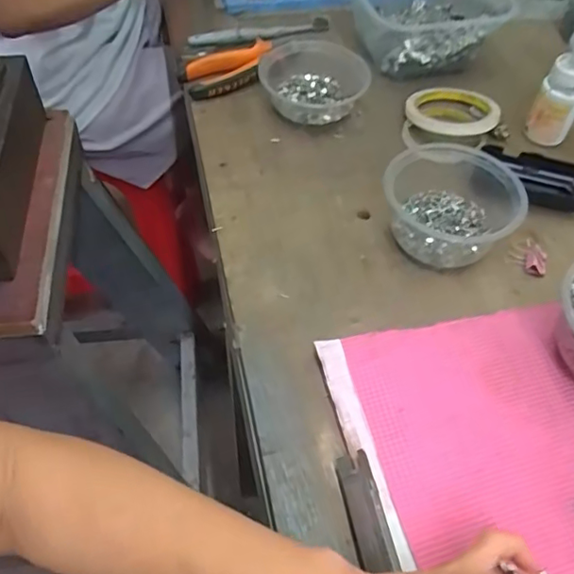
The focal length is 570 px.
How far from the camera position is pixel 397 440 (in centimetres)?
39.4

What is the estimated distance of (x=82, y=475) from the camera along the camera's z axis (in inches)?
12.41

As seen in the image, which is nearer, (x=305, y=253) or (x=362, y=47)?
(x=305, y=253)

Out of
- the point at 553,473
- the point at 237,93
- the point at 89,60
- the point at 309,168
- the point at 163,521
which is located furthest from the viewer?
the point at 89,60

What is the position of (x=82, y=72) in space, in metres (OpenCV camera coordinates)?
(-0.300, -0.315, 0.837)

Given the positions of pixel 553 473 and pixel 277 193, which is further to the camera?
pixel 277 193

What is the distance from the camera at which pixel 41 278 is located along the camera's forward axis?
51.4 cm

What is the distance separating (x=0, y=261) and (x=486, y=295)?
0.42 metres

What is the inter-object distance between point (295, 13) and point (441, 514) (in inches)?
24.98

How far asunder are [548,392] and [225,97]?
0.44 meters

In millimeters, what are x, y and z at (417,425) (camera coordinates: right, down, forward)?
(92, 97, 399)

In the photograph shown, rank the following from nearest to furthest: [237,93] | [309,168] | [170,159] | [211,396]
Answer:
[309,168]
[237,93]
[170,159]
[211,396]

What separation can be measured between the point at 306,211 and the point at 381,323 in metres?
0.14

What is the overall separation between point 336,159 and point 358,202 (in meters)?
0.07

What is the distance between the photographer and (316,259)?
49.6 cm

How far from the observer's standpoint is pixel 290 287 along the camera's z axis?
1.569 feet

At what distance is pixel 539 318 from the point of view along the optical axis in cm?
45.8

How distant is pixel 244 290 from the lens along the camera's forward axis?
47.5cm

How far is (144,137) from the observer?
91.6 cm

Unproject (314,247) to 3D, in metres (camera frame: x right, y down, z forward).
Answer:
(0.025, -0.035, 0.504)

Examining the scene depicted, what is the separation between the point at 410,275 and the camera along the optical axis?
496 mm

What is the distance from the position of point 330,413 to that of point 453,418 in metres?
0.09

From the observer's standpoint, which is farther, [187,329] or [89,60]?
[187,329]
